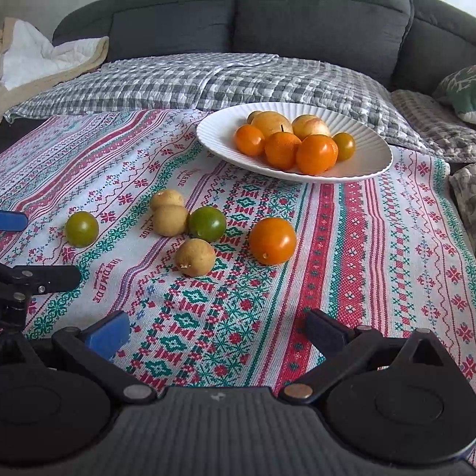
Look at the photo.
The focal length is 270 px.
the orange tomato seen at (273,238) camera range (metres) ... 0.173
viewer distance to the tan round fruit seen at (196,255) (metres) ... 0.170
the orange tomato seen at (273,238) physical width (metres) ... 0.031
object width the tan round fruit seen at (196,255) (metres) ... 0.025
farther of the patterned cloth seen at (383,256) and the white ribbed plate ... white ribbed plate
